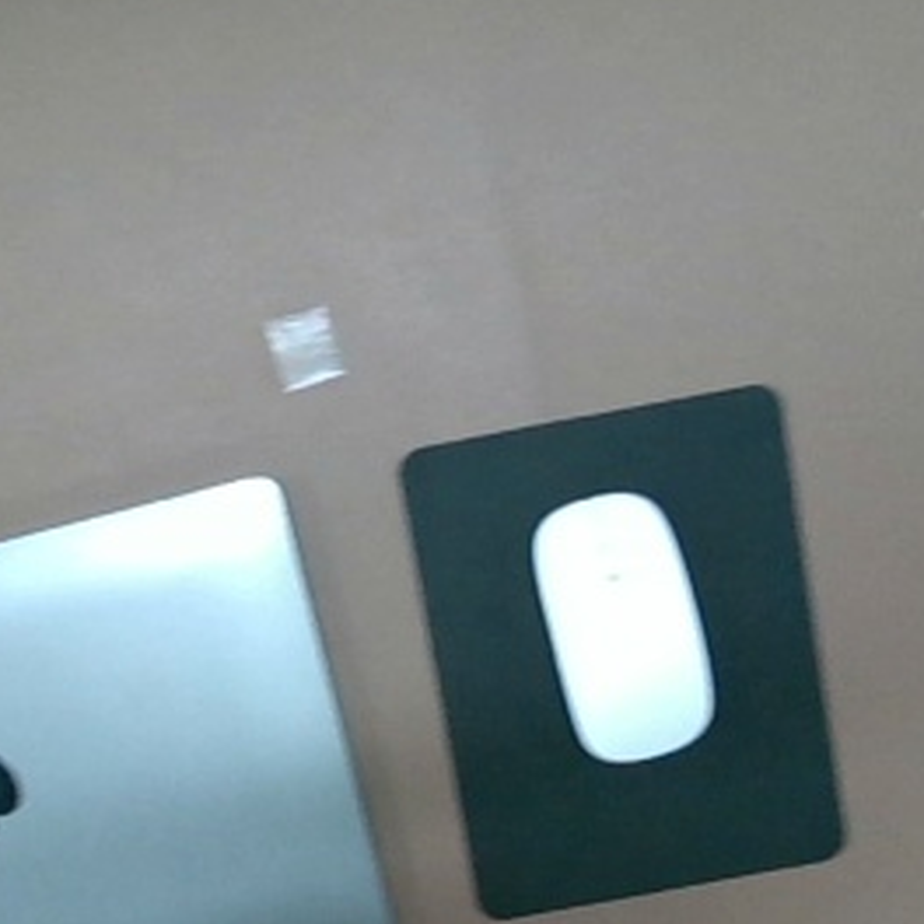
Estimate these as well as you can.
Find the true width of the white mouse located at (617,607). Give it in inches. Roughly 2.5 inches.
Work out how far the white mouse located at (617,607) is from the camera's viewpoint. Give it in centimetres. Roughly 57.3 centimetres.
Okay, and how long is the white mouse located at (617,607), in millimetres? Roughly 115 millimetres.
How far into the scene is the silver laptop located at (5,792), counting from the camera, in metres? Roughly 0.576 metres.
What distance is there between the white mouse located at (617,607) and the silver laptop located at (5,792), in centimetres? Roughly 27.1 centimetres.
